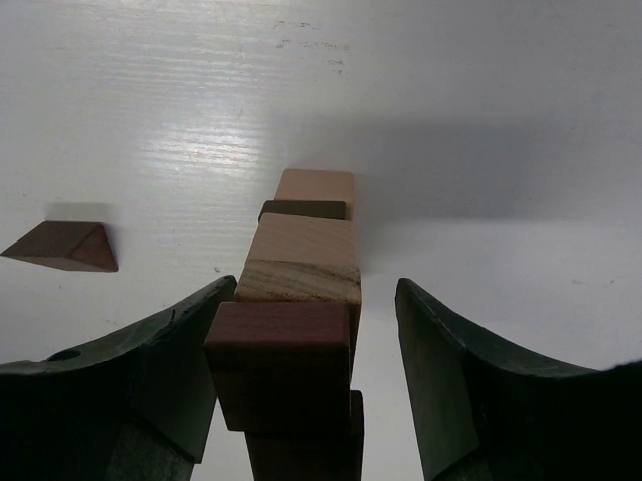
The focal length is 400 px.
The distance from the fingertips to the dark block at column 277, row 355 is 7 centimeters.
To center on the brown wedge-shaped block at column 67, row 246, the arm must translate left.
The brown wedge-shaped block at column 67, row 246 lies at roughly 17 centimeters from the camera.
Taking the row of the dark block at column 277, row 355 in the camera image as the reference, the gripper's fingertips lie above it.
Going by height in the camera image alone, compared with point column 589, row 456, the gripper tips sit higher.
